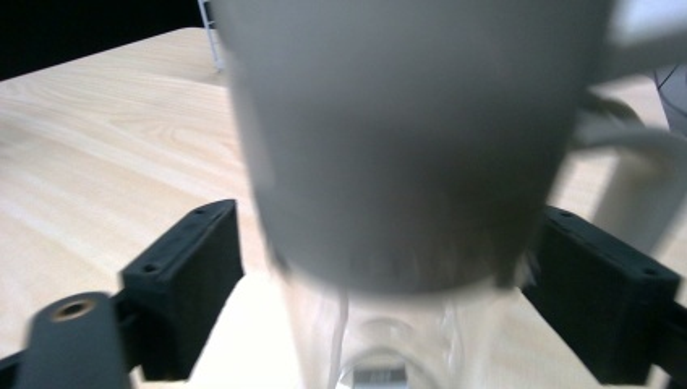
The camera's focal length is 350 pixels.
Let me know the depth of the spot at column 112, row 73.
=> 52 centimeters.
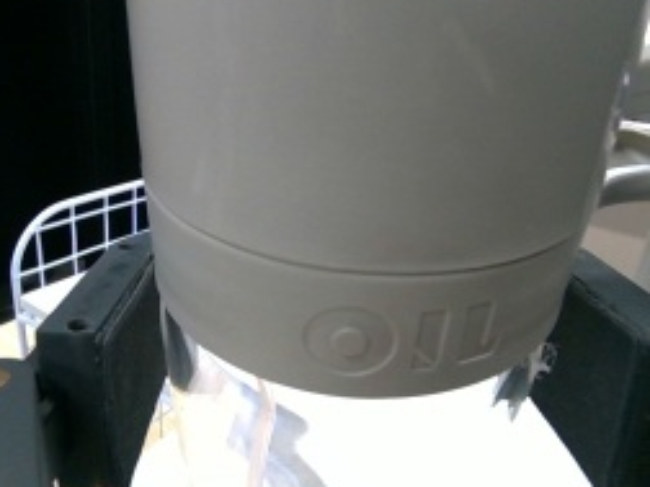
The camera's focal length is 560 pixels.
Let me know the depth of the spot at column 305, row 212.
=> 5 centimeters.
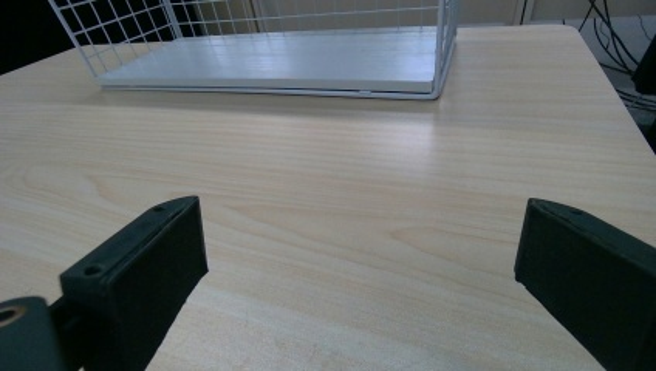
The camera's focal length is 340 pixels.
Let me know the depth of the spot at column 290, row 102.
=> 31 centimeters.
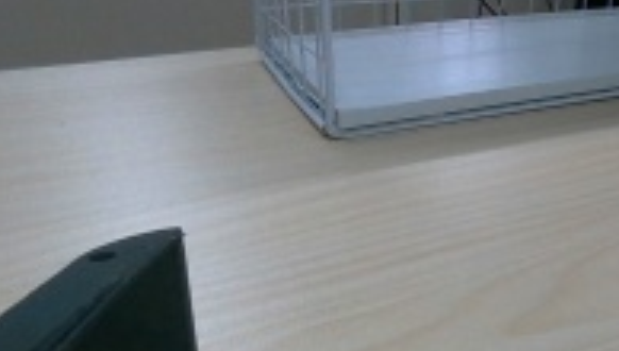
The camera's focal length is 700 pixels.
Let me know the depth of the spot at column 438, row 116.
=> 36 centimeters.
